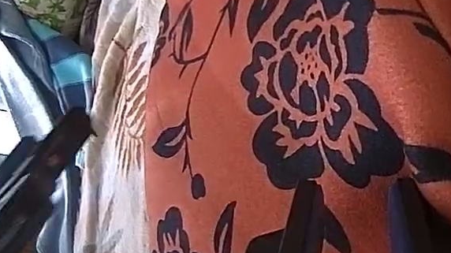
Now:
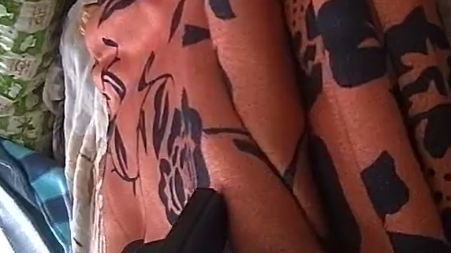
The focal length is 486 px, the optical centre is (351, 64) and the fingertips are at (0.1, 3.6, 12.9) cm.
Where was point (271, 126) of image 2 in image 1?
out of view
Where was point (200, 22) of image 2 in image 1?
out of view
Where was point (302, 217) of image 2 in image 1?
out of view
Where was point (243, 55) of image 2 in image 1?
out of view
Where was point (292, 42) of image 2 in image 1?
out of view
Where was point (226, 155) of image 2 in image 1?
[404, 37]
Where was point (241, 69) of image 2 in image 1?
out of view
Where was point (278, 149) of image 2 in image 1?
out of view
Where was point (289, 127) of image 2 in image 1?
out of view
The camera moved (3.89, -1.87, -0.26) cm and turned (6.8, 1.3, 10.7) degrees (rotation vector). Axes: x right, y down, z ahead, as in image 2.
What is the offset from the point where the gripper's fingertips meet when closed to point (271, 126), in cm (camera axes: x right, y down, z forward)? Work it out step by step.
Same point in image 1: out of view, so can't triangulate
Depth by eye ≈ 11.7 cm
Right of the camera = (x - centre x) · depth / focal length = (271 - 351) · 11.7 / 486 = -1.9 cm
Down from the camera = (y - centre y) · depth / focal length = (126 - 64) · 11.7 / 486 = 1.5 cm
From the fingertips = (right, down, depth) - fingertips = (-1.9, 1.5, 11.7) - (0.1, 3.6, 12.9) = (-2.0, -2.1, -1.2) cm
Between the fingers? no
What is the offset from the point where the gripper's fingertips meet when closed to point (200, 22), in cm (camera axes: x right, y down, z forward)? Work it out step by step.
Same point in image 1: out of view, so can't triangulate
Depth by eye ≈ 14.4 cm
Right of the camera = (x - centre x) · depth / focal length = (200 - 351) · 14.4 / 486 = -4.5 cm
Down from the camera = (y - centre y) · depth / focal length = (22 - 64) · 14.4 / 486 = -1.2 cm
From the fingertips = (right, down, depth) - fingertips = (-4.5, -1.2, 14.4) - (0.1, 3.6, 12.9) = (-4.6, -4.8, 1.5) cm
Between the fingers? no
